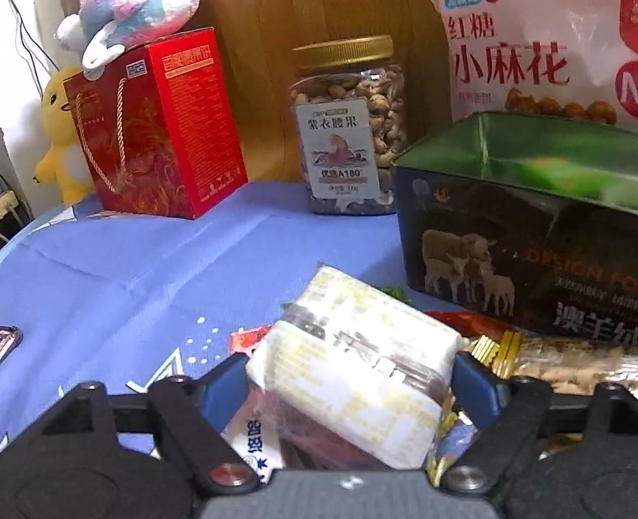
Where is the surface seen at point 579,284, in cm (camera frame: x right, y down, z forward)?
(12.2, 1.2, 16.0)

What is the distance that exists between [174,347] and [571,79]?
324 millimetres

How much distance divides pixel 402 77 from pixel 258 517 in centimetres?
35.5

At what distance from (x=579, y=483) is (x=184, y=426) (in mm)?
71

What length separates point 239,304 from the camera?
26.5cm

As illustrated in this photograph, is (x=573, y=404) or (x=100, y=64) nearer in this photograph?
(x=573, y=404)

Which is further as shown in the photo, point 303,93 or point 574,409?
point 303,93

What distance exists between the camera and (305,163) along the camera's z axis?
0.359 m

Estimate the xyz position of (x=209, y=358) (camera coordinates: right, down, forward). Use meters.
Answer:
(-0.065, 0.058, 0.226)

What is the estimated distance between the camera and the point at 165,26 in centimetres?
35.2

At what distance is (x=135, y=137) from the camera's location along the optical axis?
0.401 meters

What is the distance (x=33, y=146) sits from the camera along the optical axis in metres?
0.650

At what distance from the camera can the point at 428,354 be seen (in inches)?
5.10

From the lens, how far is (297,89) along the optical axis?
330mm

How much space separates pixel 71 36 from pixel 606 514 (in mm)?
580

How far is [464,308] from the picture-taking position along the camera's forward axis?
0.740 feet

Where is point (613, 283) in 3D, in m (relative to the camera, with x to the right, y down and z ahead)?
(0.132, 0.010, 0.144)

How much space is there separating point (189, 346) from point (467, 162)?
0.771 feet

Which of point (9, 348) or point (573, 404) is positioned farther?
point (9, 348)

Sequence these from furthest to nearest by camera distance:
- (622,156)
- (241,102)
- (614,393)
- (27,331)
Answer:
(241,102), (27,331), (622,156), (614,393)

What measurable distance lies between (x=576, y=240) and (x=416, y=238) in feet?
0.314

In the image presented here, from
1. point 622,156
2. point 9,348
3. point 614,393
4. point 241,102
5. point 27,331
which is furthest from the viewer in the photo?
point 241,102

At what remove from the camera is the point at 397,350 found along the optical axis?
0.130 m
